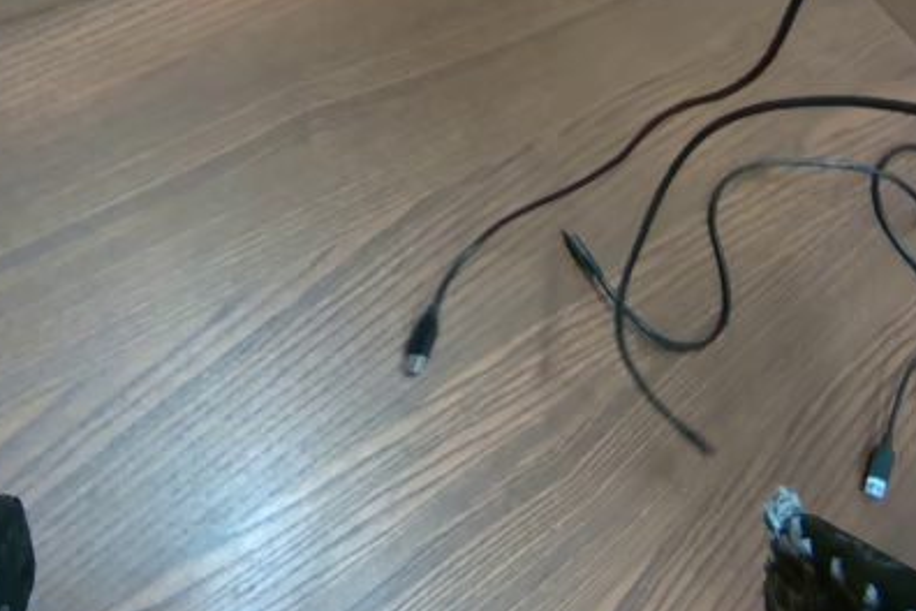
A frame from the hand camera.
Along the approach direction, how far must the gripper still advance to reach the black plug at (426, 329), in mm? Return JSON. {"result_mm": 367}
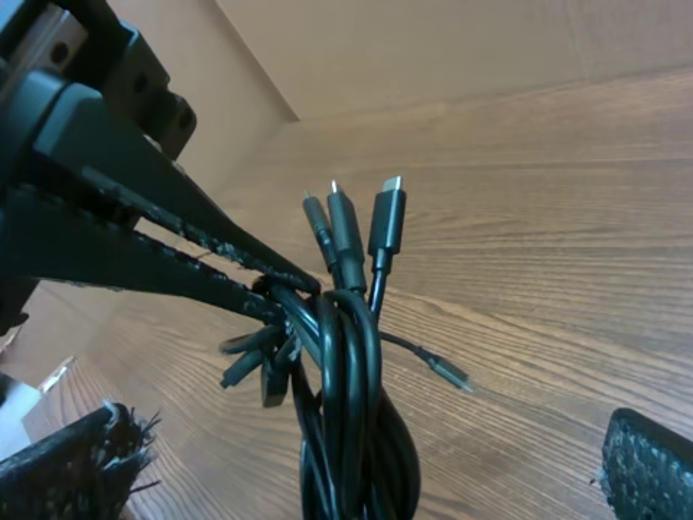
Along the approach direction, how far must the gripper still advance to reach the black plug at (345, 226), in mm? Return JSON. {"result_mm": 66}
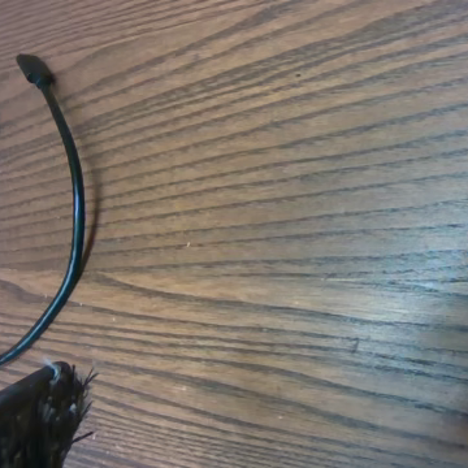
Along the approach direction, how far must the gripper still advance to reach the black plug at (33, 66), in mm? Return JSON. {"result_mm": 177}
